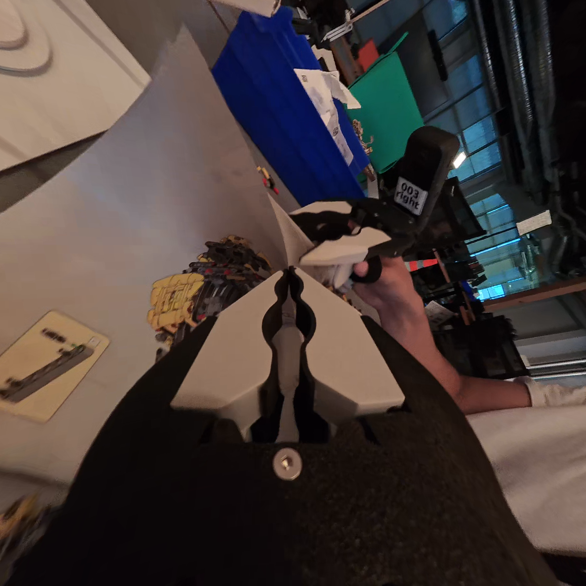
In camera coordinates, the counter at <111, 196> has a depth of 7.0 inches.
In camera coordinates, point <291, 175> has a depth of 15.5 inches.
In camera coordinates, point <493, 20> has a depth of 160.6 inches.
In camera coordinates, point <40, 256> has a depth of 5.4 inches.
